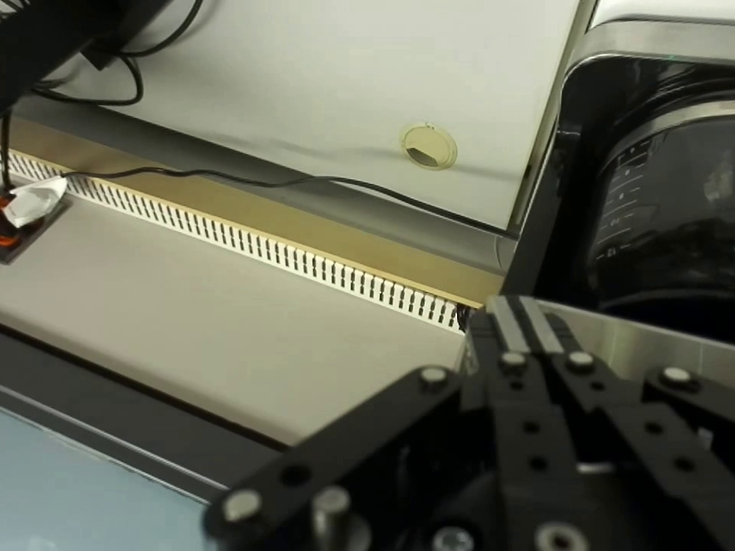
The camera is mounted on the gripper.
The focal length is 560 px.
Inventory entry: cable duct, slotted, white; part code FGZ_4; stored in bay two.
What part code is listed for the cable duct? FGZ_4
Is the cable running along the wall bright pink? No, the cable running along the wall is black.
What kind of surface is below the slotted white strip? It is a flat, plain, light grey surface like a shelf or worktop.
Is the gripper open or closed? The gripper looks closed, with its fingers together.
the spot at pixel (2, 236) further than 500 millimeters from cam
Reply YES or NO. YES
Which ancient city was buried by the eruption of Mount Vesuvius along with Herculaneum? Pompeii
